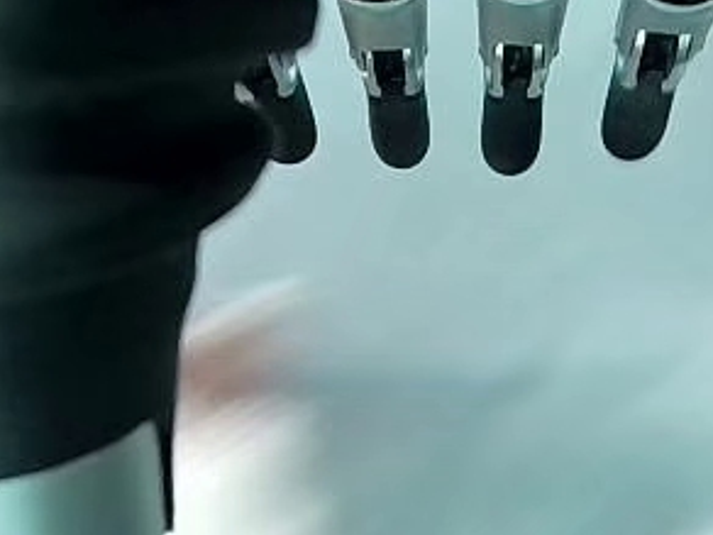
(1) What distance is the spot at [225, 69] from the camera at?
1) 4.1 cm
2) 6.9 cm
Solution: 2
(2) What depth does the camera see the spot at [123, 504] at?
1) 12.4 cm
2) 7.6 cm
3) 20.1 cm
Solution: 2
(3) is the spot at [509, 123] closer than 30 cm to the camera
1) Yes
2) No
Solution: 1
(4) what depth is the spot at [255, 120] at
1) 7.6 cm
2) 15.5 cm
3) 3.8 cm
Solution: 1
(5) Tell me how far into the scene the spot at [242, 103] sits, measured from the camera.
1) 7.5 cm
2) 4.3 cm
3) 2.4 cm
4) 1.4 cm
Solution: 1
